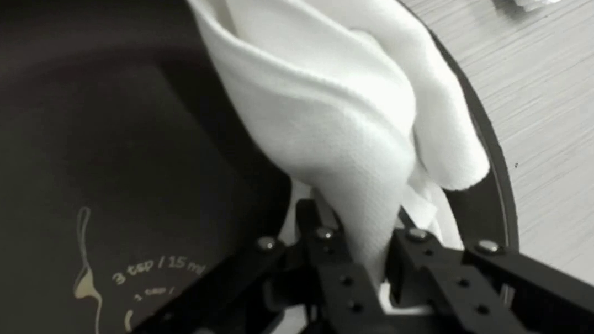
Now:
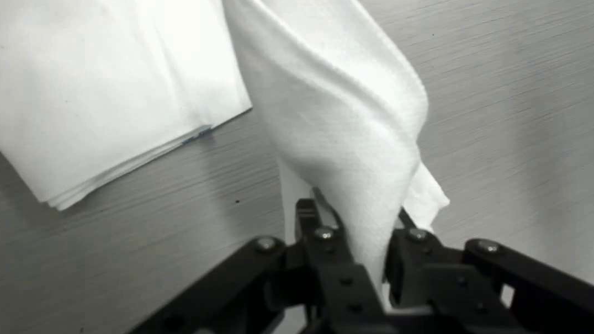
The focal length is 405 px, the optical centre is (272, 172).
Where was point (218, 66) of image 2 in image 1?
out of view
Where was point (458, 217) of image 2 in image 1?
out of view
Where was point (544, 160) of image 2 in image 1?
out of view
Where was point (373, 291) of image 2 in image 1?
on the gripper
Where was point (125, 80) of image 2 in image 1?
out of view
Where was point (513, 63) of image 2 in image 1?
out of view
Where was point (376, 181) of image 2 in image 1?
moved
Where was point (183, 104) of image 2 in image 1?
out of view
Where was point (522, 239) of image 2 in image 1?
out of view
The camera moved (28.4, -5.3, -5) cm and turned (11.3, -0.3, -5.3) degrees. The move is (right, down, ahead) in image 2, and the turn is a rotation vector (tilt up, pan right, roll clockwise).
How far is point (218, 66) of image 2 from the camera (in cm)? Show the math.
Match in image 1: out of view, so can't triangulate
Estimated depth ~ 29.7 cm
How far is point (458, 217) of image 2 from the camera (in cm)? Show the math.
Match in image 1: out of view, so can't triangulate
Estimated depth ~ 37.5 cm
